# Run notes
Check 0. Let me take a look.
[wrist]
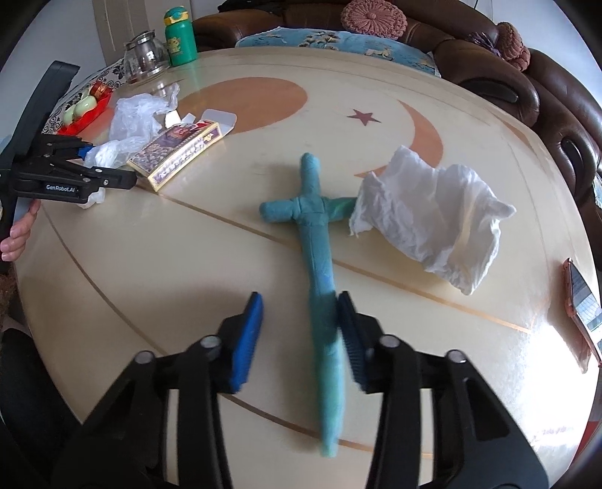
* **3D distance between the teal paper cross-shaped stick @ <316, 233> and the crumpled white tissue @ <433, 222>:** 0.071 m
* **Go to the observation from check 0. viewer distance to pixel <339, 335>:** 0.109 m
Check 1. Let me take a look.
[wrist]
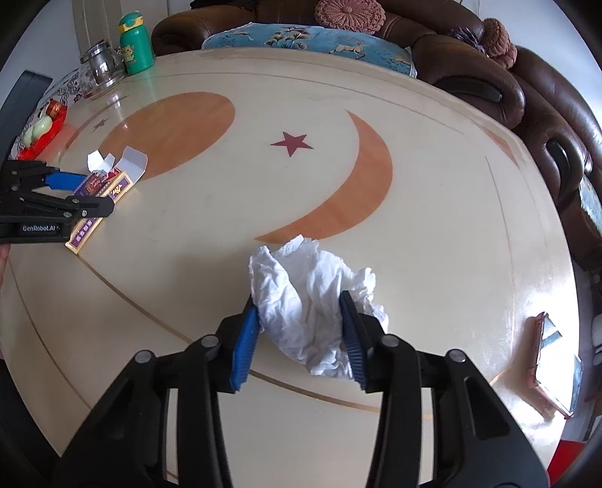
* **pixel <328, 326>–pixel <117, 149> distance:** 0.312 m
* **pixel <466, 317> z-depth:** 0.133 m
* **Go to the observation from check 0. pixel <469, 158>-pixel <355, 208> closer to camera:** Pixel <355, 208>
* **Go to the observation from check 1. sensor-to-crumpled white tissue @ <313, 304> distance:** 0.099 m
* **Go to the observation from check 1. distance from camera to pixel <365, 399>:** 0.109 m
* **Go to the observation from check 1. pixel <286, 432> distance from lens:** 0.097 m
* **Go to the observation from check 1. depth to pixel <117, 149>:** 0.207 m
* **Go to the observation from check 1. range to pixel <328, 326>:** 0.095 m
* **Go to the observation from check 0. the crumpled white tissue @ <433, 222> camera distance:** 0.120 m
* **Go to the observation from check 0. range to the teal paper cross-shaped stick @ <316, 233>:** 0.137 m
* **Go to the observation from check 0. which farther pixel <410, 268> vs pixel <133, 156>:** Pixel <133, 156>
